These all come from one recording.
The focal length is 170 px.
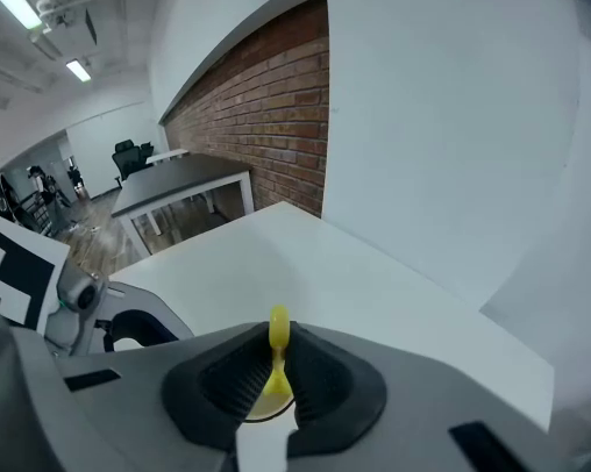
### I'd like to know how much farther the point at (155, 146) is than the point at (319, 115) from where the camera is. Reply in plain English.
Close to 273.9 centimeters.

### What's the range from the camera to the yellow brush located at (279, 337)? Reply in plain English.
Estimated at 9.9 centimeters.

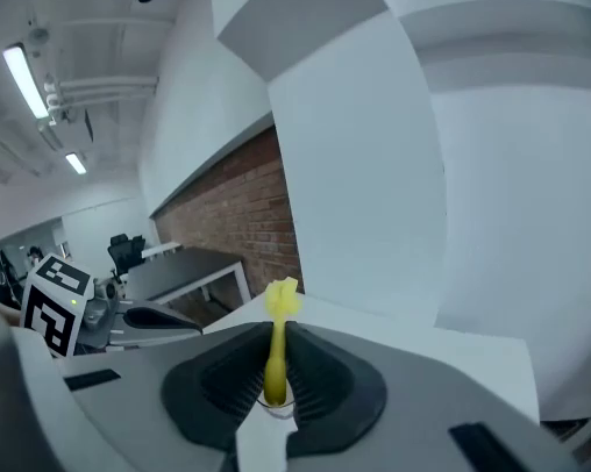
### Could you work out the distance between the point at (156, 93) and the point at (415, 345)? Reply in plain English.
Straight line: 274.2 centimeters.

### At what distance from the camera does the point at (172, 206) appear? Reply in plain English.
Looks like 209.0 centimeters.

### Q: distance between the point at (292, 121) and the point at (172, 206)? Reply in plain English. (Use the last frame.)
~235.6 centimeters

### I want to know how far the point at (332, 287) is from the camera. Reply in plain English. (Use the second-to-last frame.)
The camera is 29.0 centimeters from the point at (332, 287).

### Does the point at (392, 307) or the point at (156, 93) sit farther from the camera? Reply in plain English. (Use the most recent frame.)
the point at (156, 93)

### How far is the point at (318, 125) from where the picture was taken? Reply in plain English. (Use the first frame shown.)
I'd say 55.9 centimeters.

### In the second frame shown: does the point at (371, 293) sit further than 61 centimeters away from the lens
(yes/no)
No

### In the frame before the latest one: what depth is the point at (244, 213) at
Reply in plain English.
119.0 centimeters from the camera.

